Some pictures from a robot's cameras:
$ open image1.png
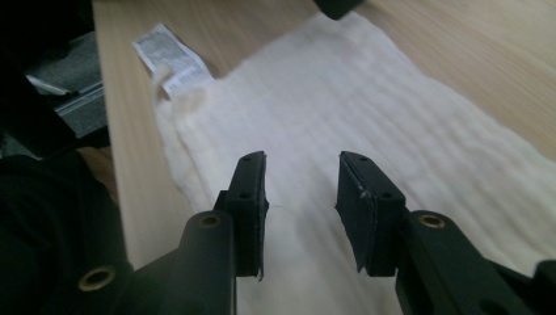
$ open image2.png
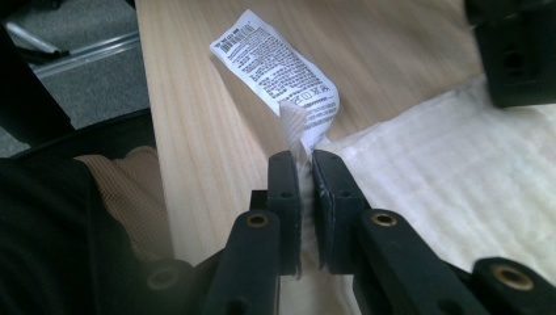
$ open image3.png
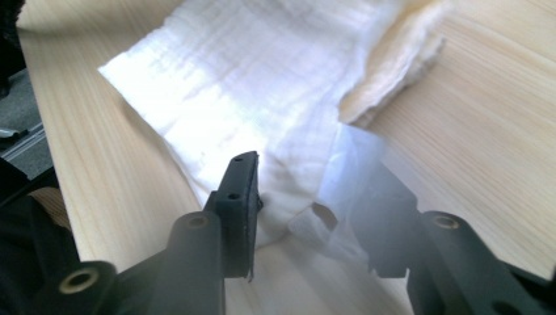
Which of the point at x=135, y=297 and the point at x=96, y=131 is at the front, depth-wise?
the point at x=135, y=297
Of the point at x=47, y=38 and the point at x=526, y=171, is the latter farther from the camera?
no
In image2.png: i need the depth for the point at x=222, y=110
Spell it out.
one hundred thirty-seven millimetres
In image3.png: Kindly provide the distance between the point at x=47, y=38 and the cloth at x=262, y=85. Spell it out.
one hundred ninety-nine millimetres
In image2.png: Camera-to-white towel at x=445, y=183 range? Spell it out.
one hundred thirteen millimetres
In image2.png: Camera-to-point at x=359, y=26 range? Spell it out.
one hundred fifty-seven millimetres
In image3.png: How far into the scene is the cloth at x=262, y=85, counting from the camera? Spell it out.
one hundred forty-nine millimetres
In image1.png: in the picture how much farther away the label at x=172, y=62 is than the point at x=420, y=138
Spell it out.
sixty-two millimetres
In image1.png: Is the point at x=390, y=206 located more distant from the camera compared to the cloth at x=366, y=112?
no
